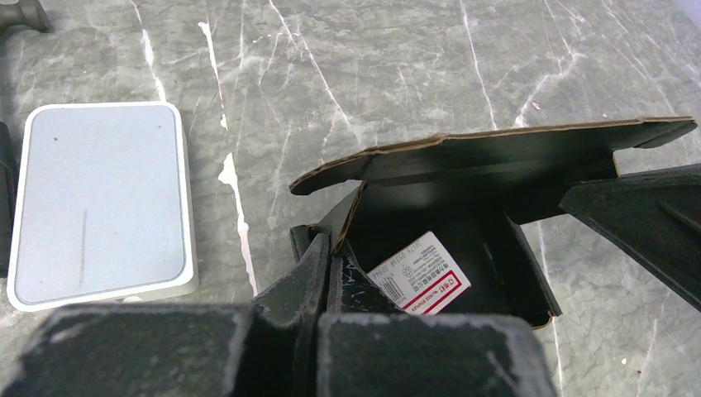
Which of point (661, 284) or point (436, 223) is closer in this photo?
point (436, 223)

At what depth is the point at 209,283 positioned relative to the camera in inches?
7.21

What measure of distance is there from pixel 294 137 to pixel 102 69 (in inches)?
4.96

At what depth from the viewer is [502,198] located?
0.193 meters

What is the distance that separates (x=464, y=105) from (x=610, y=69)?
204 millimetres

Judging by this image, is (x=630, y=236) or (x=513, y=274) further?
(x=513, y=274)

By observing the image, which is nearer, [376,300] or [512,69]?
[376,300]

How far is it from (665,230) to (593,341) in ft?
0.383

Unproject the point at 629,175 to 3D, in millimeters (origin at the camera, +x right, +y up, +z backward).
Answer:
(121, 11, -152)

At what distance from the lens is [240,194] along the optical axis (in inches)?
8.18

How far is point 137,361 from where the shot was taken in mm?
31

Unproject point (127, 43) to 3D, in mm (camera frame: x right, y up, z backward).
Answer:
(-147, 104, -233)

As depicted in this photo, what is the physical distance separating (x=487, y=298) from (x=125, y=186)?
205 mm

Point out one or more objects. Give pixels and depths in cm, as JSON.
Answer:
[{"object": "silver-grey case", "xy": [99, 203], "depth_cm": 16.5}]

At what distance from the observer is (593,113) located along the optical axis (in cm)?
32.6

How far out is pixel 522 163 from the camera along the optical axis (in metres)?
0.137

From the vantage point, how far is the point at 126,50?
0.230 meters

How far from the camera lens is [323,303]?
8.1 cm
